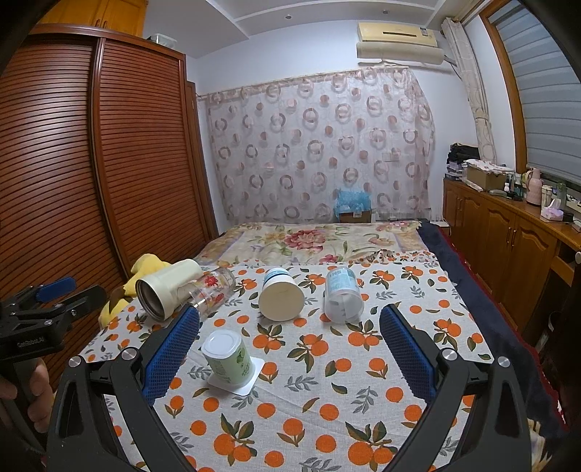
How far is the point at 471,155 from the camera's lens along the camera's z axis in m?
1.403

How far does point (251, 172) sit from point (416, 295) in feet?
7.184

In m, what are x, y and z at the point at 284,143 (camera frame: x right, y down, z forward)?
(-0.051, -1.000, 2.071)

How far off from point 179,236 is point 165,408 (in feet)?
3.892

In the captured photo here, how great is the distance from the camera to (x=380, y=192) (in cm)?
203.4

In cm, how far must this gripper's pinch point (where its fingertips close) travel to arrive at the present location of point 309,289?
29.3

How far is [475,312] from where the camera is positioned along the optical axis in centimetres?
57.1

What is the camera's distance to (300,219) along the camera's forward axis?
2341 mm

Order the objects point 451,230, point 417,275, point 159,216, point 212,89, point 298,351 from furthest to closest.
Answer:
point 212,89
point 451,230
point 159,216
point 417,275
point 298,351

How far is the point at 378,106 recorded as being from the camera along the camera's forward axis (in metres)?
1.705

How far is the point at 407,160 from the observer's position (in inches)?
71.67

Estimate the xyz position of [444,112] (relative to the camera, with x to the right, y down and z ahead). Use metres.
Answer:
(1.528, -1.306, 1.529)

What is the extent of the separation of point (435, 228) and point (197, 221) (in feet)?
5.191

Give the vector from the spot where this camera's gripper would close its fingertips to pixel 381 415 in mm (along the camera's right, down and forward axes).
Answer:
(95, 144, 41)

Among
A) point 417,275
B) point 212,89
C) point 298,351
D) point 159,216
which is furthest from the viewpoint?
point 212,89

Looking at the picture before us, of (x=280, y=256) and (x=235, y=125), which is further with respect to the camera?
(x=235, y=125)

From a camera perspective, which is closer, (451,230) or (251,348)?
(251,348)

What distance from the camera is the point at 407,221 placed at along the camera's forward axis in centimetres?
144.1

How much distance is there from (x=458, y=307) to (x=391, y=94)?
214.0cm

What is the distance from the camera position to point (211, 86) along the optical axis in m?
1.948

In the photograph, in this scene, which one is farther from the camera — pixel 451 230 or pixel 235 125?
pixel 235 125

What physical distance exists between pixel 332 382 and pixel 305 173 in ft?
6.937

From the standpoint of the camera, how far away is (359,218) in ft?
6.404

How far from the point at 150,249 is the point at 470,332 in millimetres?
1250

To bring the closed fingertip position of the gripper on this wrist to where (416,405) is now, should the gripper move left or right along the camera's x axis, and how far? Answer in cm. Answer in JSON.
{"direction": "right", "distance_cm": 13.7}

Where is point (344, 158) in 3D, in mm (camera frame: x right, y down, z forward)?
(524, -830, 2016)

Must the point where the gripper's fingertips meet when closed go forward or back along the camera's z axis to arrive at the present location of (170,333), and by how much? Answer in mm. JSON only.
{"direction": "back", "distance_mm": 46}
